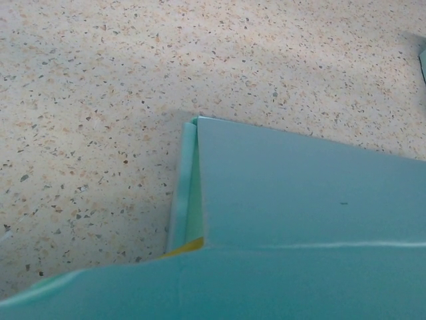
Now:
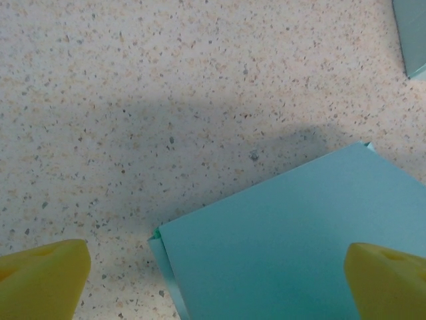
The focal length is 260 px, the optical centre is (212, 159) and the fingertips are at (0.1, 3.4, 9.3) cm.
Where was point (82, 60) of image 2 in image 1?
[114, 48]
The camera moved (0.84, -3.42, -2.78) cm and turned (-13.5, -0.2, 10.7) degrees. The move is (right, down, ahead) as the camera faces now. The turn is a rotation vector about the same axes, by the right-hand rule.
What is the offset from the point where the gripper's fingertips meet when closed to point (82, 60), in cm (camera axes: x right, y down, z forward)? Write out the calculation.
In image 1: (114, 48)
Lens distortion: small
Corrected for the turn = (114, 48) rotated by (13.5, 0.2, -10.7) degrees = (74, -9)
Shift in y = -9 - 60 = -69 px
Pixels from centre = -9 - 159 = -168 px
Depth = (focal length · move down - pixels from centre · move ahead) / shift = (260 · (-3.42) - (-168) · (-2.78)) / (-69) = (-889.2 - 467.04) / (-69) = -1356.24 / (-69) = 19.7 cm
Right of the camera ≈ -10.0 cm
Down from the camera ≈ -7.6 cm
From the fingertips = (right, down, depth) - fingertips = (-10.0, -7.6, 19.7) - (0.1, 3.4, 9.3) = (-10.1, -11.0, 10.4) cm
Would closing now pinch that exact spot? no
